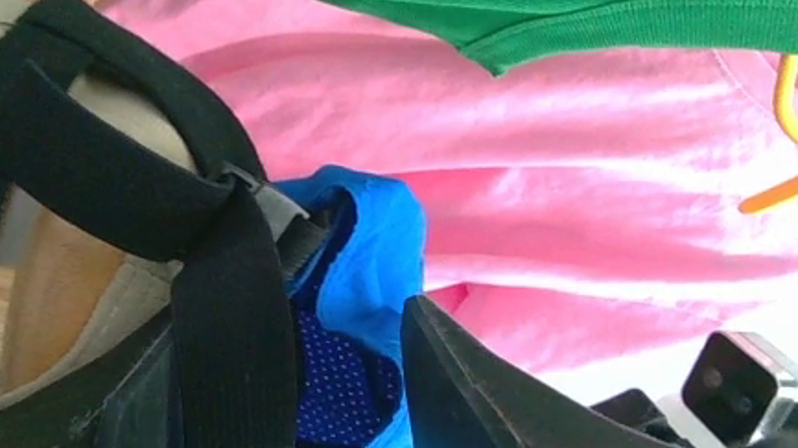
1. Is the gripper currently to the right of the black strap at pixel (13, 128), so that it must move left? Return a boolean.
True
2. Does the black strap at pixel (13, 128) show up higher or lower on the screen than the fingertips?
In the camera image, the black strap at pixel (13, 128) appears higher than the fingertips.
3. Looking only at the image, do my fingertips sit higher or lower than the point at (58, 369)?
In the image, the fingertips appear higher than the point at (58, 369).
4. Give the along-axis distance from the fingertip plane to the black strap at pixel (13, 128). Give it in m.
The black strap at pixel (13, 128): 0.012 m.
